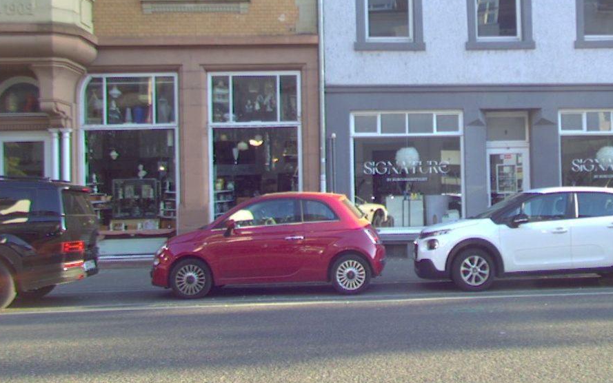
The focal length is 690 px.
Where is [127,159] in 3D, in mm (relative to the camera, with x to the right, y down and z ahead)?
(-6257, -1132, 25581)

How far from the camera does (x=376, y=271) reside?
9.95 metres

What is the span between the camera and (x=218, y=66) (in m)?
14.3

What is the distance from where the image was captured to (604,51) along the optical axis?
1379cm

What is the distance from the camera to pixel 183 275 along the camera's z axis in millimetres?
10153

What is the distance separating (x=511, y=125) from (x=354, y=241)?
6261 millimetres

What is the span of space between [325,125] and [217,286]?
5.07 meters

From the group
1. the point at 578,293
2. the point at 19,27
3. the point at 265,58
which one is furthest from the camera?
the point at 265,58

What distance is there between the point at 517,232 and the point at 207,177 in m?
6.94

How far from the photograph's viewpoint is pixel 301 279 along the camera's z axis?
32.7 ft

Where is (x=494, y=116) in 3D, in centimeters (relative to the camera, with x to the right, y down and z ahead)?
(408, -158, 1447)

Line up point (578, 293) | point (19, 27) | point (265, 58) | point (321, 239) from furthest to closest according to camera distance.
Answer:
point (265, 58)
point (19, 27)
point (321, 239)
point (578, 293)

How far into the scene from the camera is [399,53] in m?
14.0

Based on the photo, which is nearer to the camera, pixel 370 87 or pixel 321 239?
pixel 321 239

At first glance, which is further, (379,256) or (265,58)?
(265,58)

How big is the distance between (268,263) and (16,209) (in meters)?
3.95

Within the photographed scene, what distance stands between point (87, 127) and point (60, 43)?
75.7 inches

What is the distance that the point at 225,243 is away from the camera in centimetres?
1010

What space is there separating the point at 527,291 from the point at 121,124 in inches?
356

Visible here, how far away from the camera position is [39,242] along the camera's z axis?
9508mm

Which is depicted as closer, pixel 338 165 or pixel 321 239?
pixel 321 239

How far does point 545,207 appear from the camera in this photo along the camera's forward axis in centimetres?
1102

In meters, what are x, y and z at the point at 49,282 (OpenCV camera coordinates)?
(-3.27, 1.14, 9.45)
